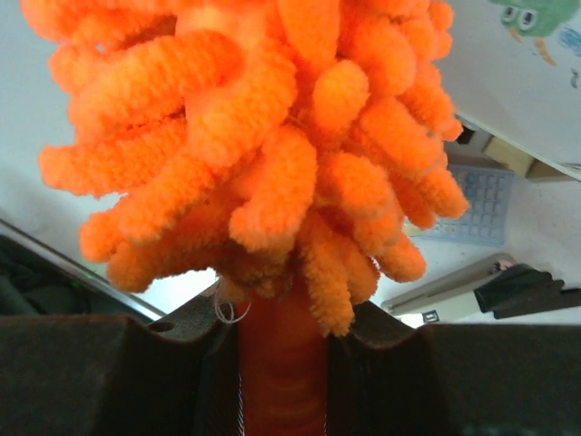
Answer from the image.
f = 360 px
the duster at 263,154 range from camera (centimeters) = 6.4
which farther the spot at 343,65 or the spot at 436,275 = spot at 436,275
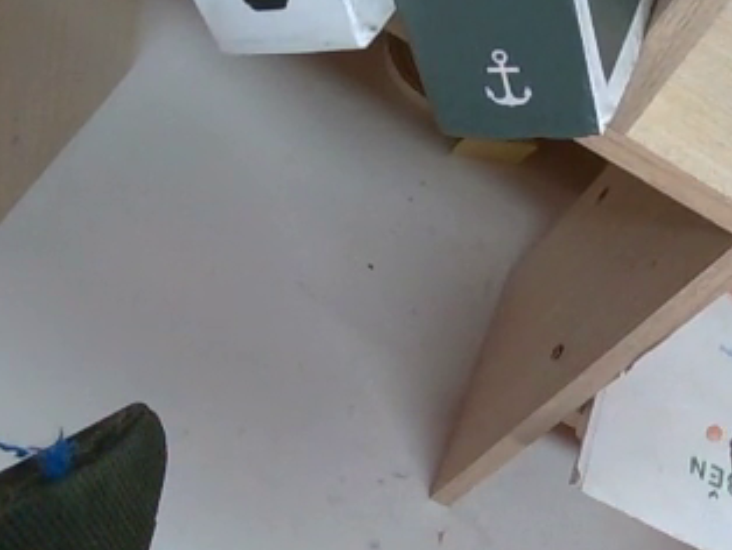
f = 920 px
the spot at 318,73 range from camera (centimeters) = 56.4
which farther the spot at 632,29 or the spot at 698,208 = spot at 698,208
